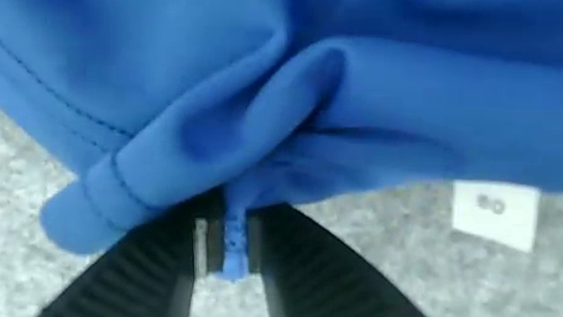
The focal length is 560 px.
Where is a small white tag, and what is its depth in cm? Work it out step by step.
Location: (494, 212)
Opposite edges: (452, 208), (537, 221)
Apparent size = √((537 - 452)² + (221 - 208)²) = 86 px
True size ≈ 1.9 cm
Distance = focal length × true size / apparent size = 560 × 1.9 / 86 = 12.4 cm
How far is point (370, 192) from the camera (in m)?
0.12
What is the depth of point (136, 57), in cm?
11.0
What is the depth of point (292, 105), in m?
0.10
